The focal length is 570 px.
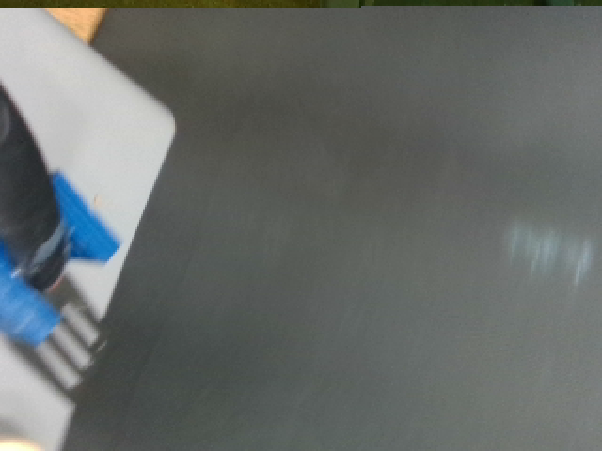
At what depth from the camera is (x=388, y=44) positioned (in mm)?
475

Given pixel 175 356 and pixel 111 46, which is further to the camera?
pixel 111 46

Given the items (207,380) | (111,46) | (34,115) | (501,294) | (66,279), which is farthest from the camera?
(111,46)

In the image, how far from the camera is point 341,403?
412mm

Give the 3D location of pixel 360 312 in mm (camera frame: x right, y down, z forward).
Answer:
(37, 67, 426)

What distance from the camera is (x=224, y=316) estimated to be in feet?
1.50

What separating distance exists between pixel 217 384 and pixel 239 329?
1.73 inches

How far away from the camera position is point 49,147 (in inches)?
9.82

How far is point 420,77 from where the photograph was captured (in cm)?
46.1

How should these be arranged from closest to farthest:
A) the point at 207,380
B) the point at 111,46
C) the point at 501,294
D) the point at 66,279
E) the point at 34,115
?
the point at 34,115 < the point at 66,279 < the point at 501,294 < the point at 207,380 < the point at 111,46

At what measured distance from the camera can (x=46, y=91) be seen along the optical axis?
0.788ft

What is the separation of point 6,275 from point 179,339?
28.1 centimetres

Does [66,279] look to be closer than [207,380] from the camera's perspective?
Yes

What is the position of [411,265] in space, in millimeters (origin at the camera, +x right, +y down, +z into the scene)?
(75, 32, 424)

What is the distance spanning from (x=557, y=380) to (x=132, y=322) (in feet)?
1.06

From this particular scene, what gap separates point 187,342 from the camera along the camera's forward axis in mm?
459

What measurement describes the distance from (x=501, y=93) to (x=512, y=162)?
2.25 inches

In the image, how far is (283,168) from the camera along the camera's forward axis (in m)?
0.47

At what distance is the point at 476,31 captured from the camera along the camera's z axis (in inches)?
18.03

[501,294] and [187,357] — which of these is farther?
[187,357]

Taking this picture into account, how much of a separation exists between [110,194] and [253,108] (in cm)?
22.4

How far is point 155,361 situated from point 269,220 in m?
0.14

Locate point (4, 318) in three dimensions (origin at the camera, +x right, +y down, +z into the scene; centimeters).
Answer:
(-10.2, 3.2, 19.4)
